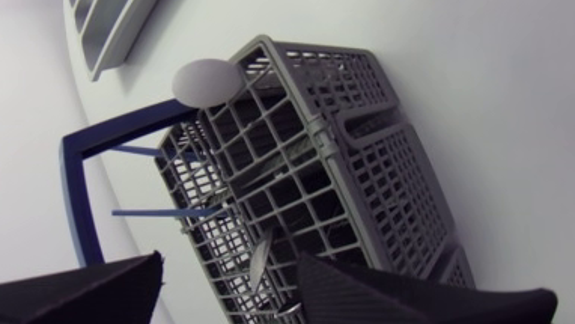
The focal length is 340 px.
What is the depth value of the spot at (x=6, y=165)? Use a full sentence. From the viewpoint of this photo, the spot at (x=6, y=165) is 0.527 metres away.
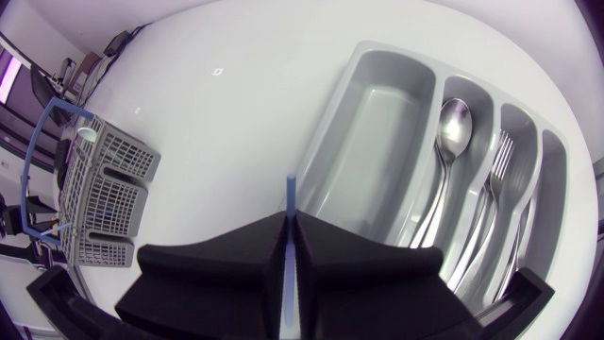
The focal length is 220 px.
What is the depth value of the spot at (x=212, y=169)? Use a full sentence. From the viewpoint of this photo, the spot at (x=212, y=169) is 0.258 metres away.
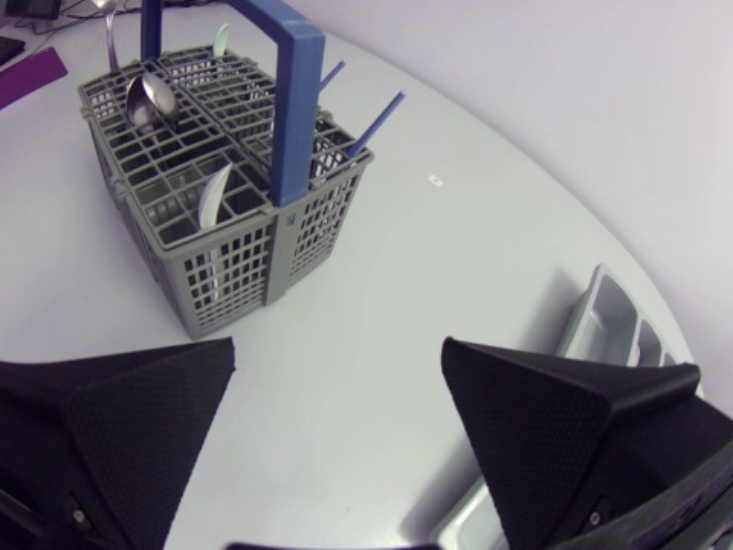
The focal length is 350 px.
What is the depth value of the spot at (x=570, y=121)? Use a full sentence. From the viewpoint of this photo, the spot at (x=570, y=121) is 0.492 metres away.
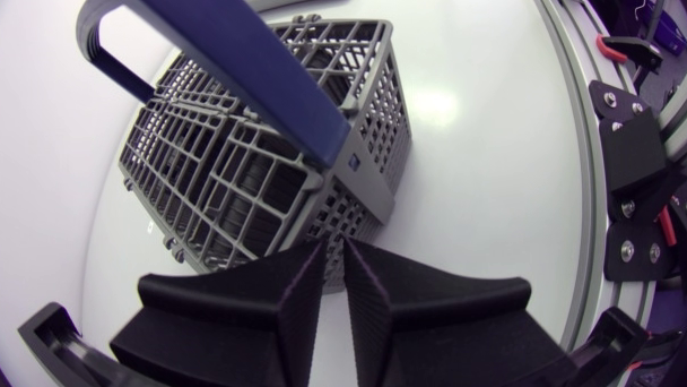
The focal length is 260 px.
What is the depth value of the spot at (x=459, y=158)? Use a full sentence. From the viewpoint of this photo, the spot at (x=459, y=158) is 0.193 metres away.
